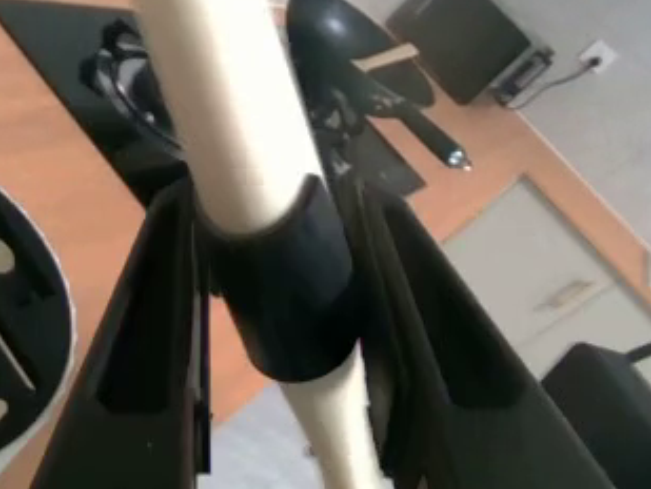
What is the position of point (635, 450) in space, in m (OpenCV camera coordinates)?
(0.071, 0.048, 0.171)

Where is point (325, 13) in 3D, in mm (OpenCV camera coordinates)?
(-3, -334, 1000)

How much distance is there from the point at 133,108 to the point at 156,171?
8.7 centimetres

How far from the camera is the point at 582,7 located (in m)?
1.744

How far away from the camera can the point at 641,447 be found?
0.170 meters

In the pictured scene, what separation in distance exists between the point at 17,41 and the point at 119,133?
14.1cm

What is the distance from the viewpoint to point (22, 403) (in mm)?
200

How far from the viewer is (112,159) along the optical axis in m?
0.670

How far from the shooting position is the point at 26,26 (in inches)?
27.55

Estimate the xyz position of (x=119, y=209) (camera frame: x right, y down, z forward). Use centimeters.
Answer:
(-19.6, -3.3, 62.9)

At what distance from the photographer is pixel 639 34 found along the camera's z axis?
1.718 metres

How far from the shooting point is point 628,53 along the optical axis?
5.696 ft

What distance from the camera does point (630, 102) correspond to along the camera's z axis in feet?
5.781

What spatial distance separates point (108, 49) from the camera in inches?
29.79
